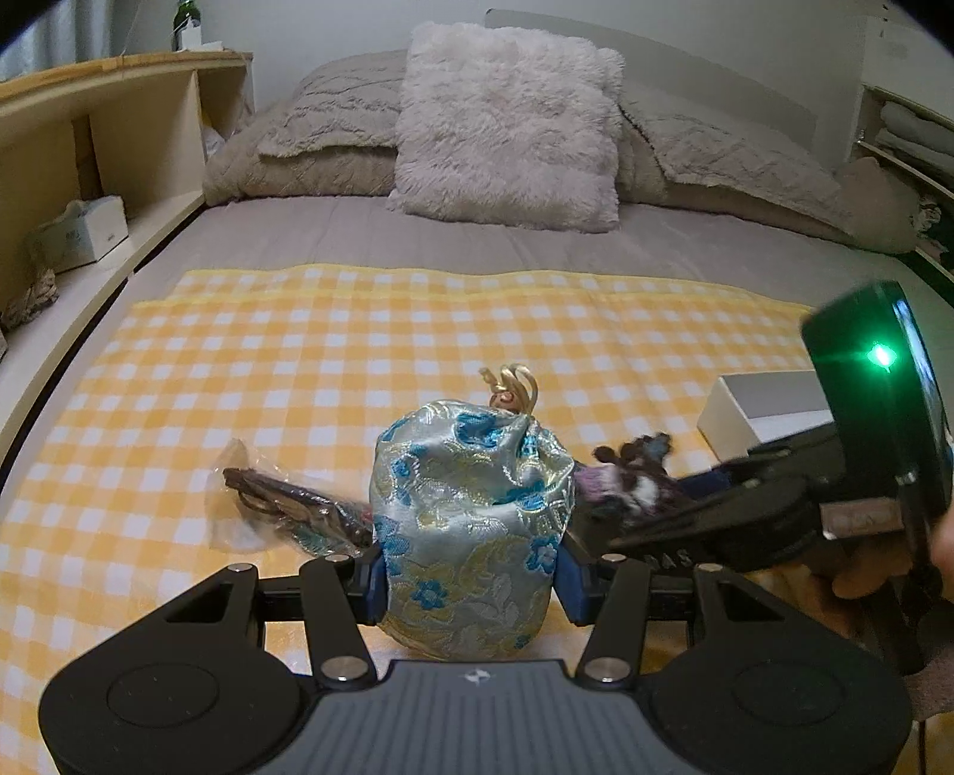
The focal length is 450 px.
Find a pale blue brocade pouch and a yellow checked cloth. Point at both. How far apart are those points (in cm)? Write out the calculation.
Pale blue brocade pouch: pixel (471, 488), depth ~ 11.9 cm
Yellow checked cloth: pixel (299, 362), depth ~ 34.3 cm
Offset across the image ~ 16.2 cm
Depth offset = 34.3 - 11.9 = 22.4 cm
Distance = sqrt(offset across the image**2 + depth offset**2) = sqrt(16.2**2 + 22.4**2) = 27.6 cm
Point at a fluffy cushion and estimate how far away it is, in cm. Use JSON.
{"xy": [508, 122], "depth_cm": 52.8}
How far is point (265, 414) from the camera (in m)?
0.297
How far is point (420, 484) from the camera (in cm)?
11.7
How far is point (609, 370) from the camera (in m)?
0.379
